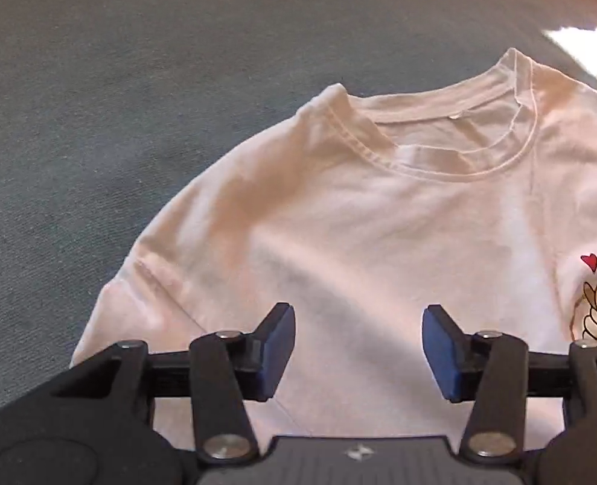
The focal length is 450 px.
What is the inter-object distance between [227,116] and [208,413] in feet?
0.665

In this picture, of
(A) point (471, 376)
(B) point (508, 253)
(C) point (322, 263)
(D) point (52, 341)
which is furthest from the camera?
(B) point (508, 253)

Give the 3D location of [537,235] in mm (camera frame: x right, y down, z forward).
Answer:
(152, -3, 259)

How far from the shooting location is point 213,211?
21.4 cm

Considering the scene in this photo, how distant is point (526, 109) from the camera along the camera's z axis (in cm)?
30.4

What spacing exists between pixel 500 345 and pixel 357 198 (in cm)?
15.9

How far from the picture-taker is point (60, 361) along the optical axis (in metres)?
0.173

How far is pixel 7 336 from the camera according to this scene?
0.561 feet

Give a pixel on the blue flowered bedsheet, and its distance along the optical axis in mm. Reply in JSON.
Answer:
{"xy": [32, 90], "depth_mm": 225}

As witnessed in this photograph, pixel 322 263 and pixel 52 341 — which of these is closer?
pixel 52 341

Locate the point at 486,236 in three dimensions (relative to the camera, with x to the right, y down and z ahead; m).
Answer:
(0.111, -0.002, 0.251)

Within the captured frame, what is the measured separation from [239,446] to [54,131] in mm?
217

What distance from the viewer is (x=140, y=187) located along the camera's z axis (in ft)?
0.710

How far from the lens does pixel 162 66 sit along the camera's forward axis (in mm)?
253

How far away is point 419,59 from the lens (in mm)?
312

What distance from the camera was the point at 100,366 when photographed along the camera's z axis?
87mm

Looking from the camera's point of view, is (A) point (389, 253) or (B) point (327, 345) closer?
(B) point (327, 345)

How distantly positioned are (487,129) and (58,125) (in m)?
0.278
